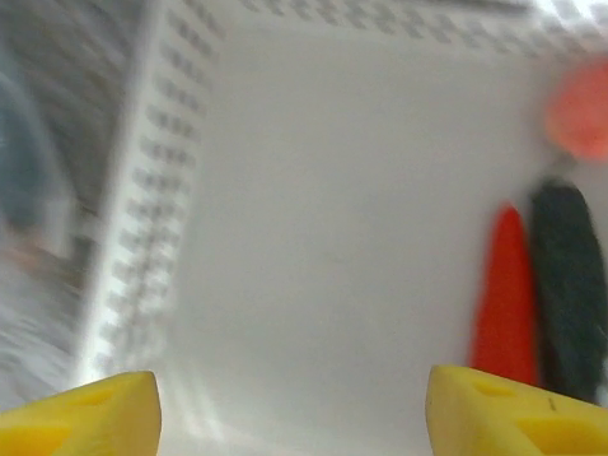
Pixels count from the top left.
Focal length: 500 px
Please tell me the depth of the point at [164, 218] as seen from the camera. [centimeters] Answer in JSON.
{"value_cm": 26.2}
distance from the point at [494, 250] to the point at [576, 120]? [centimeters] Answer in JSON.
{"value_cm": 7.5}
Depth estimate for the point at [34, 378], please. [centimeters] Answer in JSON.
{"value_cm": 31.1}
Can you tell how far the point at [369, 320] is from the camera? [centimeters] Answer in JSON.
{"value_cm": 28.4}
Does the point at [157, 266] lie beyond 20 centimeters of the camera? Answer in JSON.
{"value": true}
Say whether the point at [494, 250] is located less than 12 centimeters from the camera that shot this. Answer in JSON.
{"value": false}
